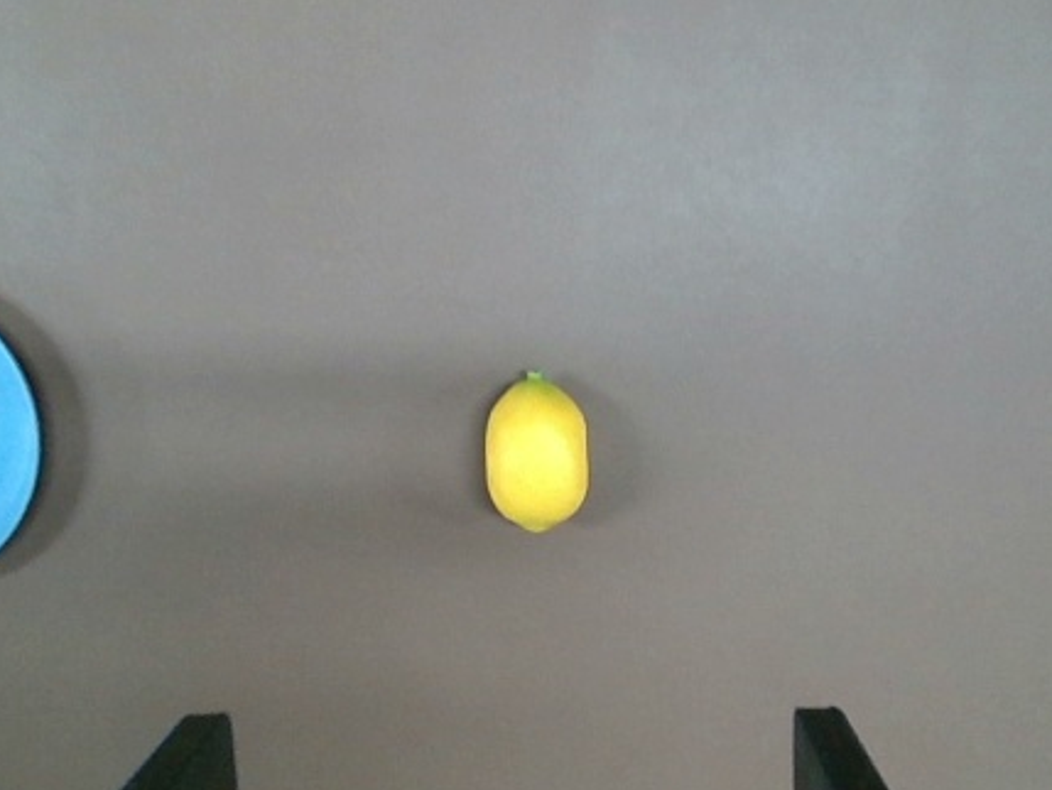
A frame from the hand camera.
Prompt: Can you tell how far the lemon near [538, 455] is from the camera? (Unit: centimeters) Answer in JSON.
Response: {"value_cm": 53.0}

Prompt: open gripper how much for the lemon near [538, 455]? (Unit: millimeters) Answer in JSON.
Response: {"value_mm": 60}

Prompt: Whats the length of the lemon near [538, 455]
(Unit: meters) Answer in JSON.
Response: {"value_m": 0.092}

